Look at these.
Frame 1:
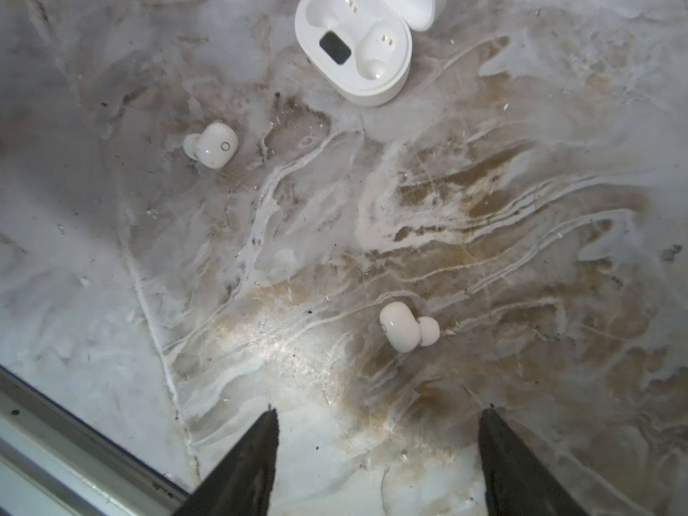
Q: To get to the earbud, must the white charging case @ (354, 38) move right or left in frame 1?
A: left
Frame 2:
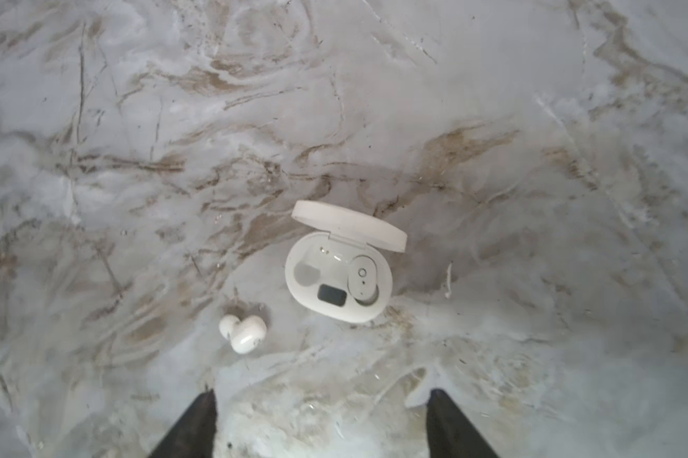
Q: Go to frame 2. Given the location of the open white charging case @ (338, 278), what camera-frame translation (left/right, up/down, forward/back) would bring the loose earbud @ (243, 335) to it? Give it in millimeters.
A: 52 mm to the right, 31 mm up and 5 mm back
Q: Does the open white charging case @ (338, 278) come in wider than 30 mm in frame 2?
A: yes
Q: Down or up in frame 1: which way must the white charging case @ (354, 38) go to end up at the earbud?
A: down
